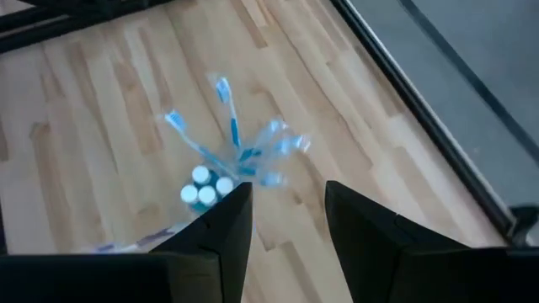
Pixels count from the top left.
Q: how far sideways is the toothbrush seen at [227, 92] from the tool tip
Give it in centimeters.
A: left 9.0 centimetres
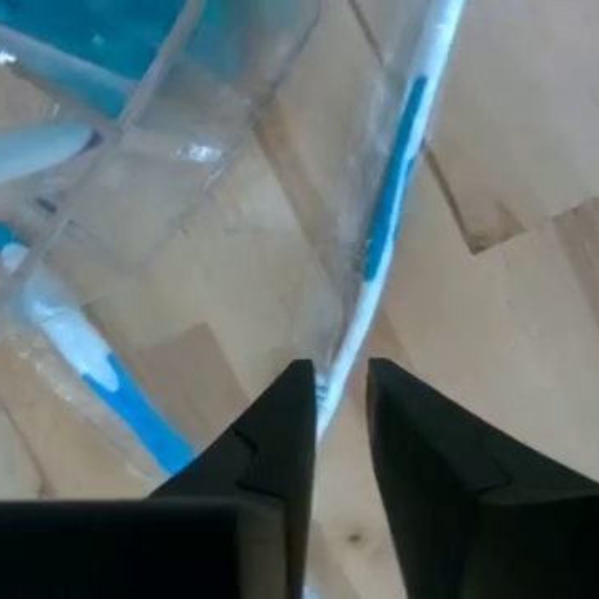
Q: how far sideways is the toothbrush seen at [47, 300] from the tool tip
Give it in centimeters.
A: left 10.0 centimetres
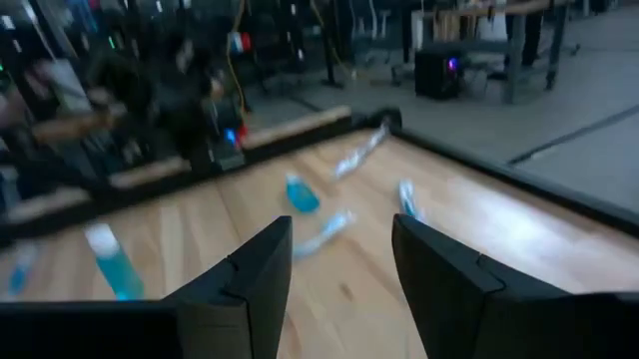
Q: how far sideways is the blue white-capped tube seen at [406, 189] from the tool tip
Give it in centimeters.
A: right 11.6 centimetres
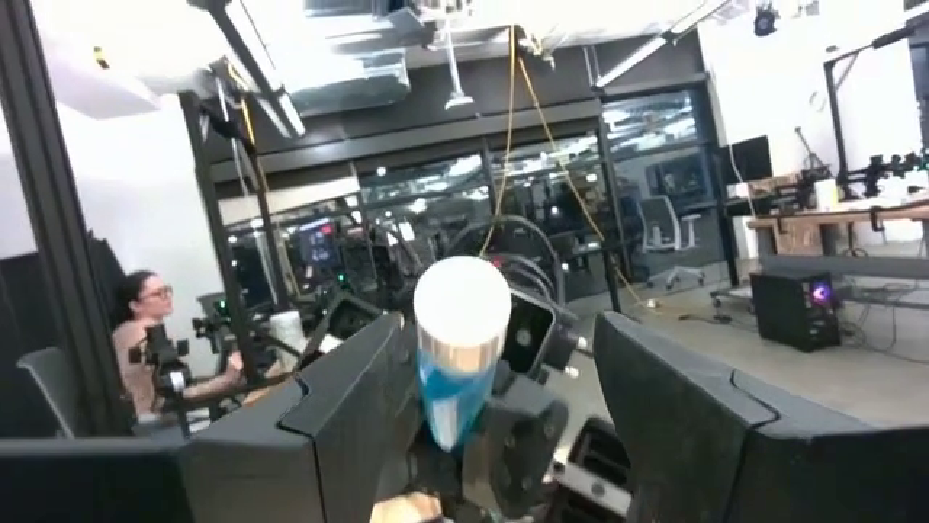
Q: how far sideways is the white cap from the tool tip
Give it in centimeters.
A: left 1.0 centimetres
